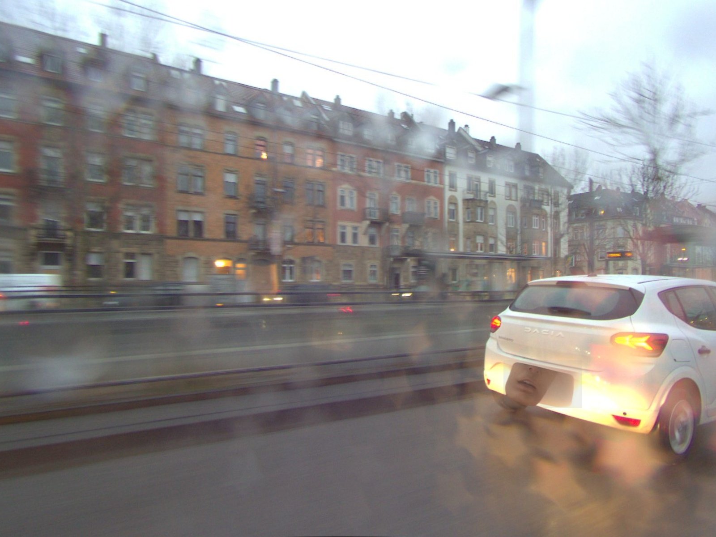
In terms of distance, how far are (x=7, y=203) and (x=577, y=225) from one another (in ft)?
268

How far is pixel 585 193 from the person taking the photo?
2807 cm

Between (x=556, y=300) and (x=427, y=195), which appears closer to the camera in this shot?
(x=556, y=300)

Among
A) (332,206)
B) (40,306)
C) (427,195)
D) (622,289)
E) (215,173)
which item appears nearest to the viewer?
(622,289)

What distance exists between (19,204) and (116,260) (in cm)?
684

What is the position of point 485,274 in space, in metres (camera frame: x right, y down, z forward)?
(7.26, 0.31, 25.45)

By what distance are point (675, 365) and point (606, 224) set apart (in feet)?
274

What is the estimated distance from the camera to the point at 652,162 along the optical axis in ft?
37.6

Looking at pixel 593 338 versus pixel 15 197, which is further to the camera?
pixel 15 197

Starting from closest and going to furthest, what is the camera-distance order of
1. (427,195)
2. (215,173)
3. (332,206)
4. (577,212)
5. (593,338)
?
(593,338)
(577,212)
(215,173)
(332,206)
(427,195)

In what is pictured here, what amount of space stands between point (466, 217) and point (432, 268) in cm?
3366

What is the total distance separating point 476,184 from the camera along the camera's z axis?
5545cm

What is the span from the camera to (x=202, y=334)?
461cm

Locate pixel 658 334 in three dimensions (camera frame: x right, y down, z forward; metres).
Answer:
(2.39, 0.50, 3.59)

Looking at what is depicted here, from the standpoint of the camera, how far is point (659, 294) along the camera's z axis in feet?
12.8

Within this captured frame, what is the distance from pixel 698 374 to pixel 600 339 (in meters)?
1.29

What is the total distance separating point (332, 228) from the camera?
43051 millimetres

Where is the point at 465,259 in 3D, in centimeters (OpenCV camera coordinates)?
(1277, -100, 5289)

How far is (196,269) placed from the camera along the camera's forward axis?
117 ft

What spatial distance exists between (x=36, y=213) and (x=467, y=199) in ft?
139

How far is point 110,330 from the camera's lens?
411 cm

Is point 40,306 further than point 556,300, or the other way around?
point 40,306

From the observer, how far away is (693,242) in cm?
1271
